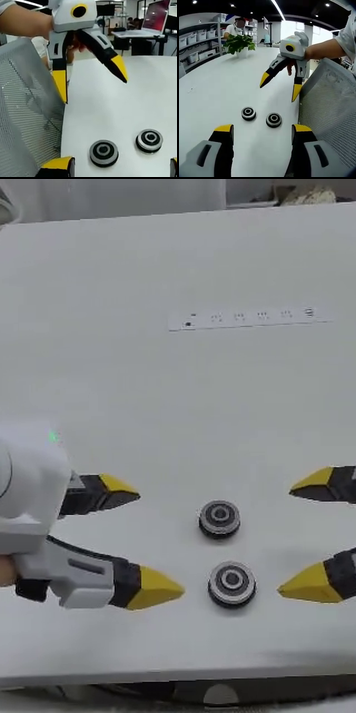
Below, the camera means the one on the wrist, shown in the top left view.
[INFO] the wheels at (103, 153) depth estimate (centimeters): 16.4
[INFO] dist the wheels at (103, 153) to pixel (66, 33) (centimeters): 20.5
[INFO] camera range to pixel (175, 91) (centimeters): 30.8
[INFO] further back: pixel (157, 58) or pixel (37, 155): pixel (157, 58)
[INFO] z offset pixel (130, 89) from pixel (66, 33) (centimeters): 11.9
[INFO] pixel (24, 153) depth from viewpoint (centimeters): 19.3
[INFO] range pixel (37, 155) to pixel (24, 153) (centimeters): 3.0
